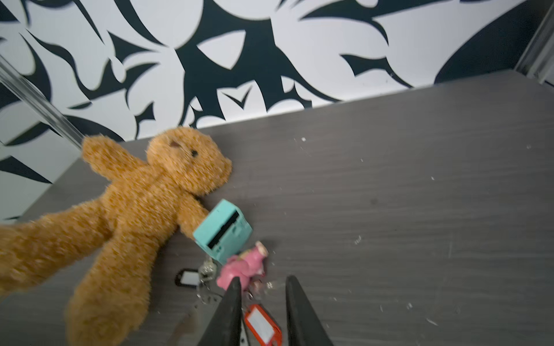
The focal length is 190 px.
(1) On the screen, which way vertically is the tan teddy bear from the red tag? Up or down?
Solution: Up.
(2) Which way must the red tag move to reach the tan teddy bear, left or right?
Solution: Left.
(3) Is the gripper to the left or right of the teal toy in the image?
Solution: Right.
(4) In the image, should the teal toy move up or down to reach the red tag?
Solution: Down.
